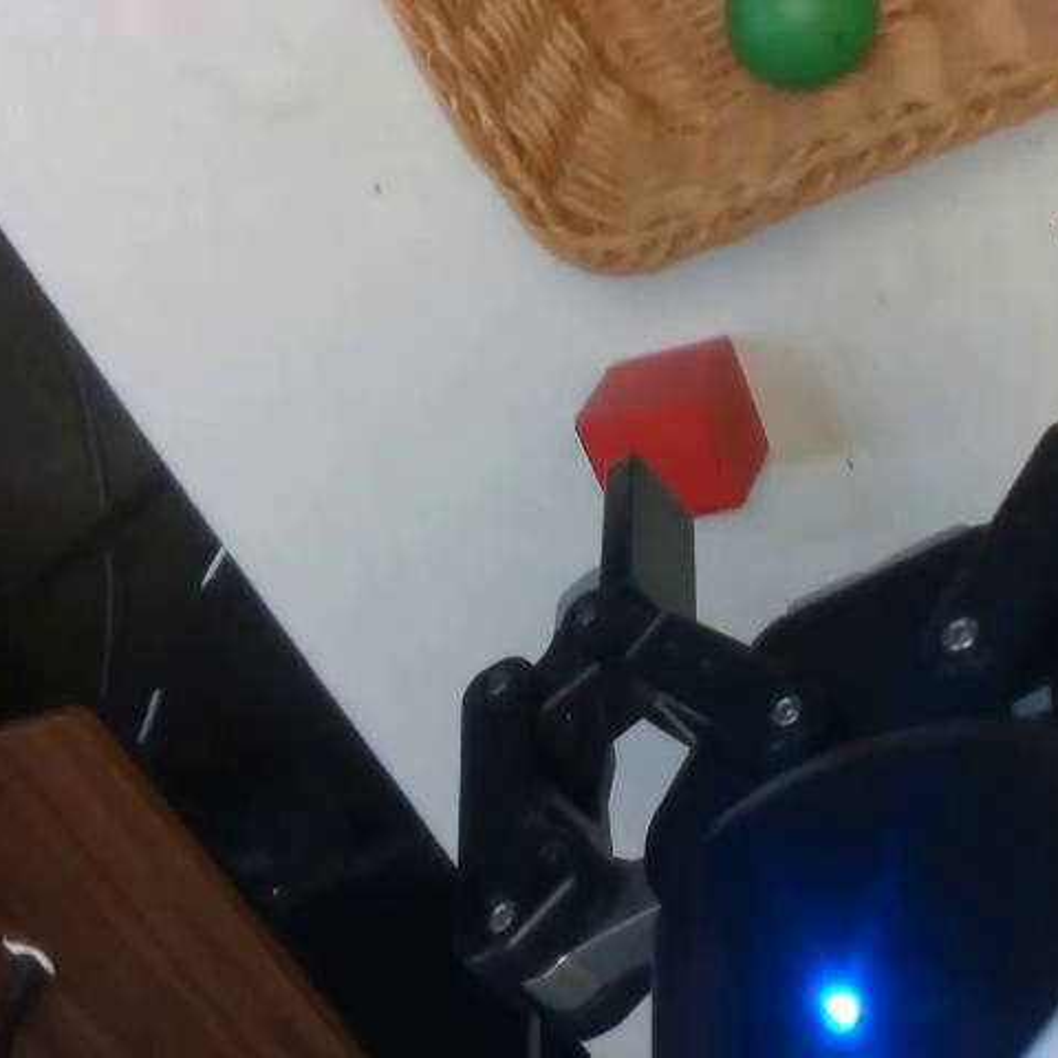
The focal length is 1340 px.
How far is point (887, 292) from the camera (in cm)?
46.8
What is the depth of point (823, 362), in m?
0.489
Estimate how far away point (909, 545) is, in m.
0.510
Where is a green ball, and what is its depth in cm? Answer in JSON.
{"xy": [792, 42], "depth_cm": 38.4}
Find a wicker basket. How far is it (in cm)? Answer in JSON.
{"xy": [640, 153], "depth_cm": 43.7}
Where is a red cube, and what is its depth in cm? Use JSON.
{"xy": [675, 408], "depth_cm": 45.6}
